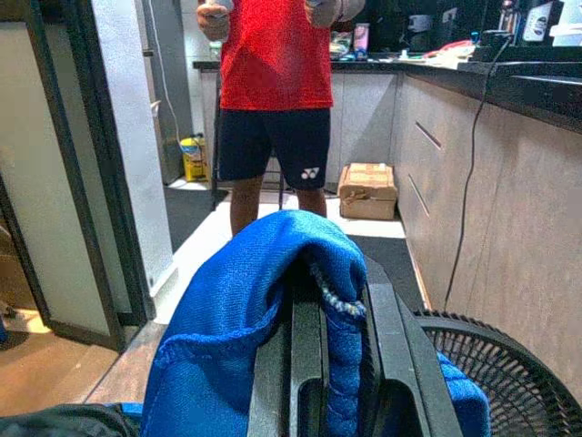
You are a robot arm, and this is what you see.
**Question:** How far into the scene is pixel (566, 127), counting from the camera? Measure in cm.
**Answer:** 52.6

**Question:** i need the depth for pixel (334, 298)
Measure in cm.
**Answer:** 7.8

**Question:** Kindly provide the distance between pixel (334, 298) and pixel (40, 248). Measure in cm.
**Answer:** 118.2

**Question:** Pick the farther one: pixel (509, 41) or pixel (12, 378).
**Answer:** pixel (12, 378)

